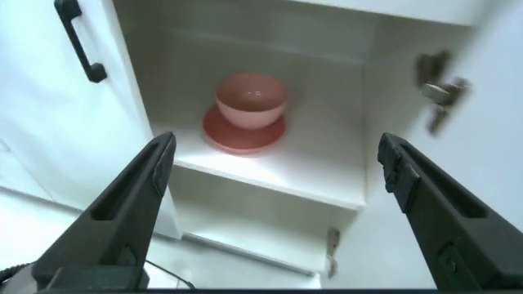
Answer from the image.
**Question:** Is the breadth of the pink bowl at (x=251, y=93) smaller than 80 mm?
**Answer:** no

